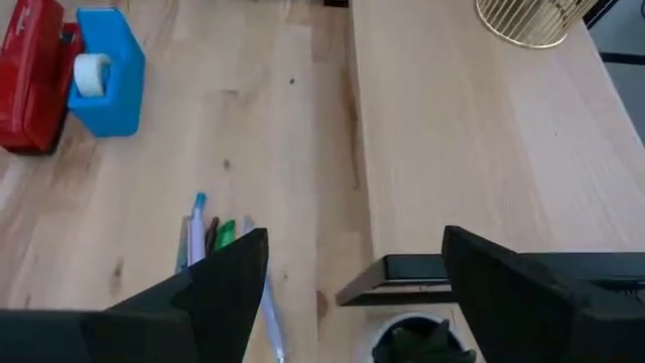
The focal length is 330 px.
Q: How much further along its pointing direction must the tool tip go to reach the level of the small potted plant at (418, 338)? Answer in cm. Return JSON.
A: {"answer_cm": 7.4}
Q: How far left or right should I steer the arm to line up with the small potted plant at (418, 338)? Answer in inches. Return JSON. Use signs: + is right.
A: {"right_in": 2.1}
